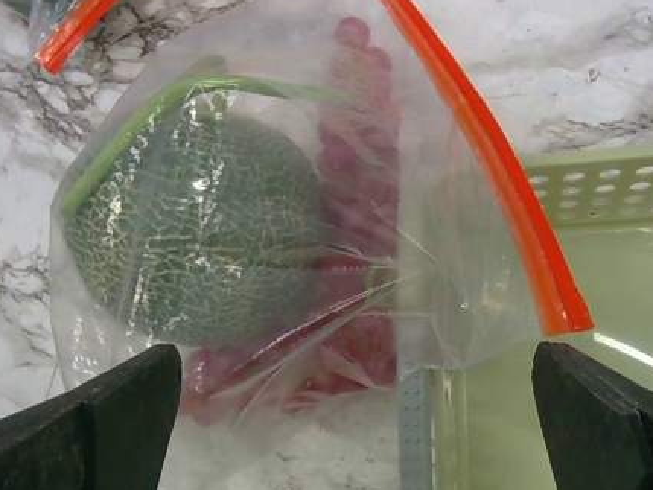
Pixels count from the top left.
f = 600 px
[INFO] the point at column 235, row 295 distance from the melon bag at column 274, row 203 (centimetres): 4
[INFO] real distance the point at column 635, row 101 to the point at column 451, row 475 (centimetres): 22
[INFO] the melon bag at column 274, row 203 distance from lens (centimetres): 23
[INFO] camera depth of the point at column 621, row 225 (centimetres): 30
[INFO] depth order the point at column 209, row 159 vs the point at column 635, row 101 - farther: point at column 635, row 101
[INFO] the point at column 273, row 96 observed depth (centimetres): 24
